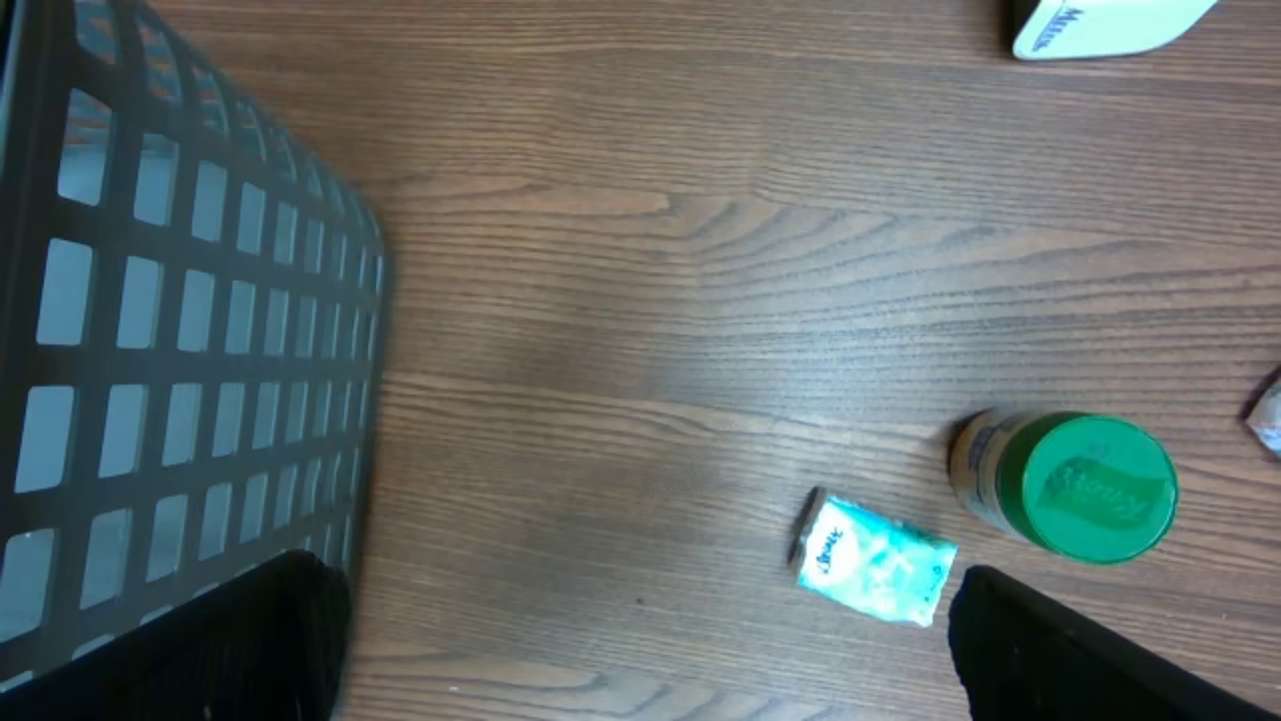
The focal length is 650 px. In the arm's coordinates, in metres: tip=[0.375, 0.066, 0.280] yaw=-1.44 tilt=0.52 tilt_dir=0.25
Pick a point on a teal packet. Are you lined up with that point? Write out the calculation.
Teal packet: pixel (869, 561)
Where the gripper would land: (674, 448)
Offset right in the picture: about 0.104 m
Offset up in the picture: about -0.057 m
Picture right, in the arm's axes = (cos(yaw), sin(yaw)) = (cos(-1.44), sin(-1.44)) = (0.130, -0.991)
Picture up, in the arm's axes = (-sin(yaw), cos(yaw)) = (0.991, 0.130)
Move = offset right * picture right + offset up * picture up = 0.104 * (0.130, -0.991) + (-0.057) * (0.991, 0.130) = (-0.043, -0.110) m
New position = tip + move = (0.375, 0.066) + (-0.043, -0.110) = (0.332, -0.044) m
Distance to move = sqrt((-0.043)^2 + (-0.110)^2) = 0.118 m
Lined up (within 0.02 m)? 0.118 >= 0.02, so no
